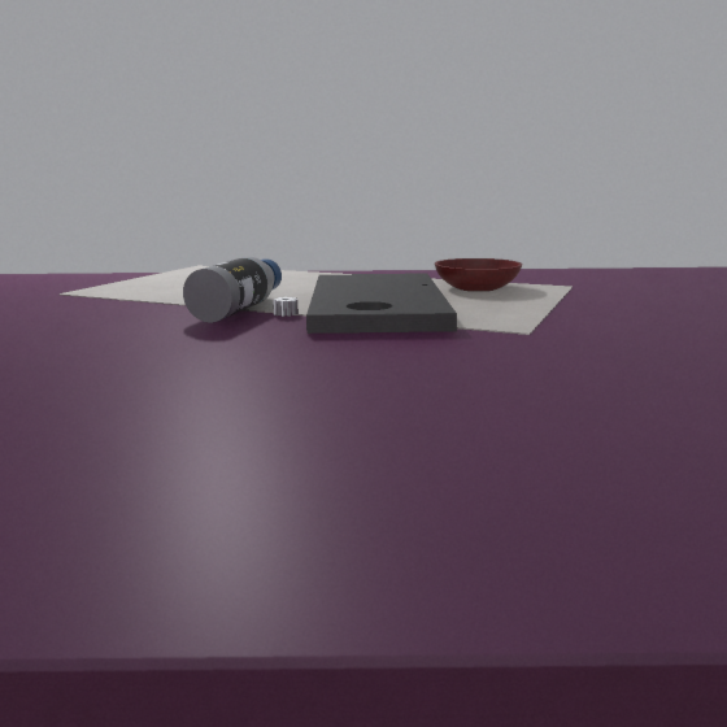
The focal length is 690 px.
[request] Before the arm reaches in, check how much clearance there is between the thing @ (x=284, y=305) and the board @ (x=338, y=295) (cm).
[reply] 1.2
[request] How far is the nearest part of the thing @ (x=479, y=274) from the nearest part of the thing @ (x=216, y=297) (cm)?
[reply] 15.1
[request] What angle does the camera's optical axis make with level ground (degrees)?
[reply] 16
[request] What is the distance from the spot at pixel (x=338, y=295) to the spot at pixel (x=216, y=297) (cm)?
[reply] 10.3
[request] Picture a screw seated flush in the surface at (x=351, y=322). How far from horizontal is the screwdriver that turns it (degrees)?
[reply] 0
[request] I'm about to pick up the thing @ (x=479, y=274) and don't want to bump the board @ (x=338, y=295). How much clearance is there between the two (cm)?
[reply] 0.9
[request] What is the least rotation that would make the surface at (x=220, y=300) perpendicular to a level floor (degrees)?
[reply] 0
